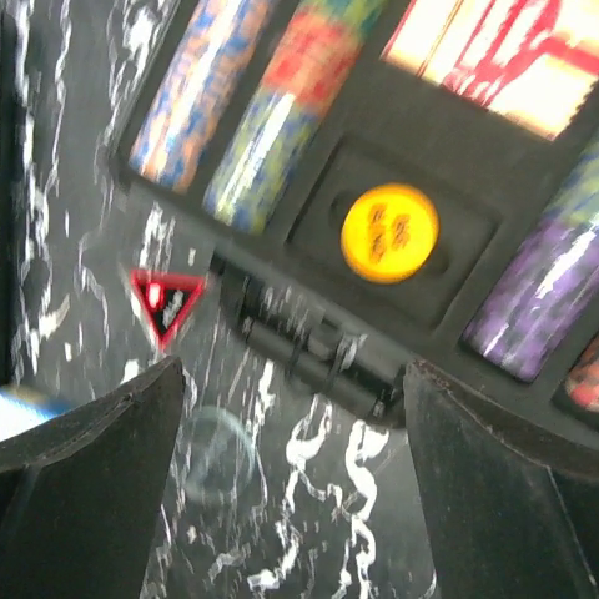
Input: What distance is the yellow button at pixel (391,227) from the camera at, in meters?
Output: 0.260 meters from the camera.
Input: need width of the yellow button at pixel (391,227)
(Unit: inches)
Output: About 1.9 inches, judging by the image.
